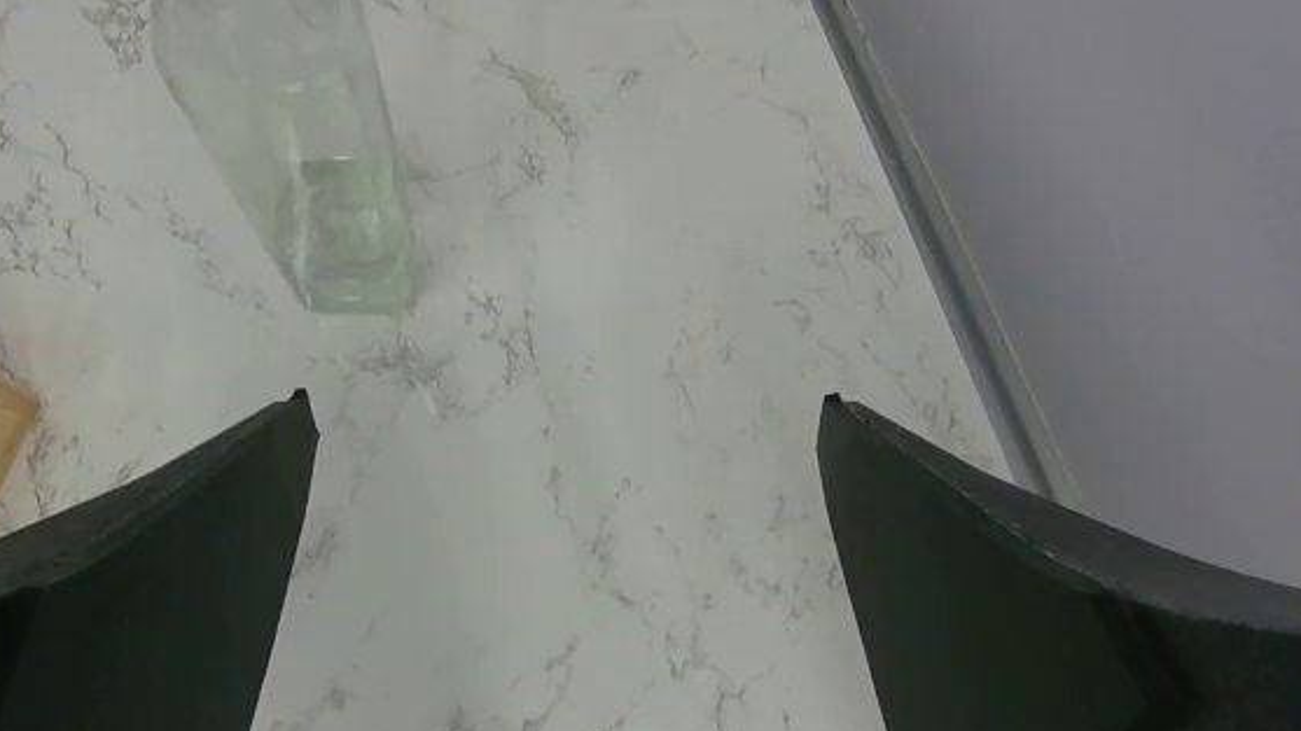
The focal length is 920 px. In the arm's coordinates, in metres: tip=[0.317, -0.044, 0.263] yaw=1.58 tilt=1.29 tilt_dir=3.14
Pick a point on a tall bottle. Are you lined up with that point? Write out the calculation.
Tall bottle: pixel (262, 50)
Where the gripper would land if lowered straight down: (546, 594)
Offset right in the image ≈ -0.080 m
Offset up in the image ≈ 0.122 m
Image right, in the arm's axes = (cos(yaw), sin(yaw)) = (cos(1.58), sin(1.58)) = (-0.009, 1.000)
Image up, in the arm's axes = (-sin(yaw), cos(yaw)) = (-1.000, -0.009)
Move = offset right × image right + offset up × image up = -0.080 × (-0.009, 1.000) + 0.122 × (-1.000, -0.009) = (-0.121, -0.081) m
New position = tip + move = (0.317, -0.044) + (-0.121, -0.081) = (0.196, -0.125) m
Length of the move = √((-0.121)² + (-0.081)²) = 0.146 m
Lined up (within 0.02 m)? 0.146 ≥ 0.02, so no
